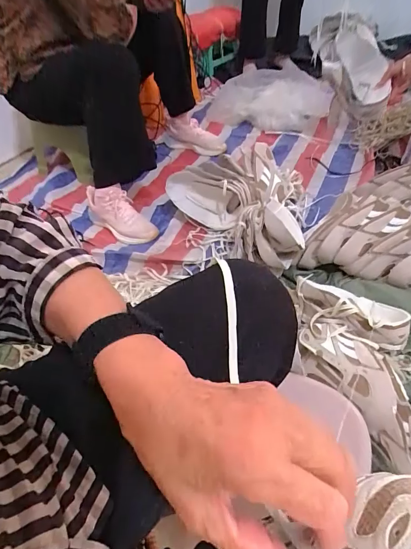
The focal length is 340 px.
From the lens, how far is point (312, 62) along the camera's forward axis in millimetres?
1570

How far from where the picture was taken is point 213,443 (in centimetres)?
16.7

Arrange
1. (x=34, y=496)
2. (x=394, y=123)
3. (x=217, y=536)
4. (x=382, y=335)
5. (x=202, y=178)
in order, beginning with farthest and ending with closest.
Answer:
(x=394, y=123), (x=202, y=178), (x=382, y=335), (x=34, y=496), (x=217, y=536)

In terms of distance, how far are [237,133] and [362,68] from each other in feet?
1.849

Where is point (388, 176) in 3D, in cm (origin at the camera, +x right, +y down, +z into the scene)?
(50.4, -27.1, 93.8)

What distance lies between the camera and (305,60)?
155.6cm

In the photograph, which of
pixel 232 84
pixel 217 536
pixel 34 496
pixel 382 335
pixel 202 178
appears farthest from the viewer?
pixel 232 84

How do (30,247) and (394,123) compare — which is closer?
(30,247)

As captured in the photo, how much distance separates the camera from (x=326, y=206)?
1110 millimetres

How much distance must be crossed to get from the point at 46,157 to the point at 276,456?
1.615m

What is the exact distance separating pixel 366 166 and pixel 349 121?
29.1 cm

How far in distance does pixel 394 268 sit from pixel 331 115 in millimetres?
859

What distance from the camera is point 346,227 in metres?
0.828

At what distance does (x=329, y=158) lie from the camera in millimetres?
1280

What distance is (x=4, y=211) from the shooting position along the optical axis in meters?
0.269

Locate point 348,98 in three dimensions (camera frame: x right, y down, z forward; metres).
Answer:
(0.474, -0.580, 1.126)

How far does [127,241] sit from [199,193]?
0.273 m

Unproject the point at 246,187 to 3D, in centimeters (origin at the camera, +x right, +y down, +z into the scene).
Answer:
(12.5, -26.1, 102.6)

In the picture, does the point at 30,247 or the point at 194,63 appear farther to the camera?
the point at 194,63

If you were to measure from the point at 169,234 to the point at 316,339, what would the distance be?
607mm

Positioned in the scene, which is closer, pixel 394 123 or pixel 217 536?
pixel 217 536

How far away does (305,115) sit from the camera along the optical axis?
144.9 centimetres

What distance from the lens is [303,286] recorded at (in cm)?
71.2
